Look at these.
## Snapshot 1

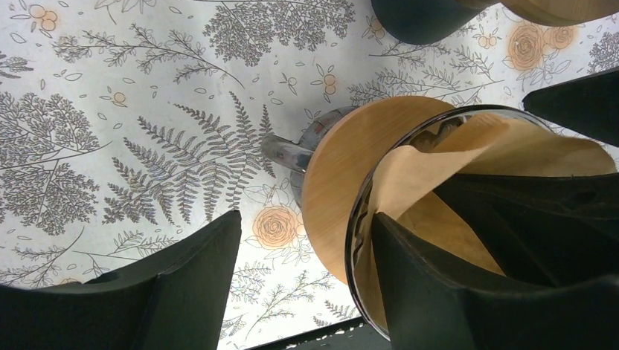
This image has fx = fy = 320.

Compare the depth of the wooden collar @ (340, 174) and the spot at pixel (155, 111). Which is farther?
The spot at pixel (155, 111).
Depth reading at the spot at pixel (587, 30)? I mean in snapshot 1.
Approx. 31.1 centimeters.
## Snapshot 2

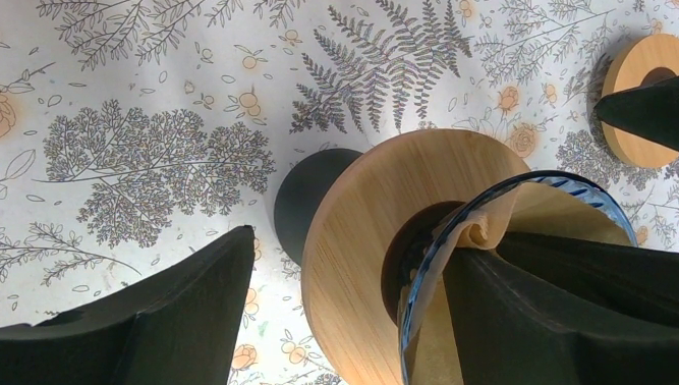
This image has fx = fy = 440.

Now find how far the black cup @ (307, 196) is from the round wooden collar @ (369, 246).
Approx. 11.9 centimeters.
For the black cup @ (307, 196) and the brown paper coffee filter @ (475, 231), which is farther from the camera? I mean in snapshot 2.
The black cup.
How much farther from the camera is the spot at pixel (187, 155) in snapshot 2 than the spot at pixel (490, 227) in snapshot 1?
13.1 centimeters.
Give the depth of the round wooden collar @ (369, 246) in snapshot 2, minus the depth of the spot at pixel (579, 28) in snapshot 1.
-14.0 centimeters.
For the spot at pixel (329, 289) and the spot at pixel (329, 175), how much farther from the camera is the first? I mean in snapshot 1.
Approx. 13.4 centimeters.
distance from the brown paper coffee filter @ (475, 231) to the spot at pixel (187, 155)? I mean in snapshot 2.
Approx. 20.9 centimeters.
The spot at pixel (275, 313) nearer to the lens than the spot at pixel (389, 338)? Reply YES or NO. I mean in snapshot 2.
NO.
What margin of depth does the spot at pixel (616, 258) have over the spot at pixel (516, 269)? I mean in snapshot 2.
Approx. 2.2 centimeters.
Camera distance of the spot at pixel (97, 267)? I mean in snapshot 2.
Approx. 27.0 centimeters.
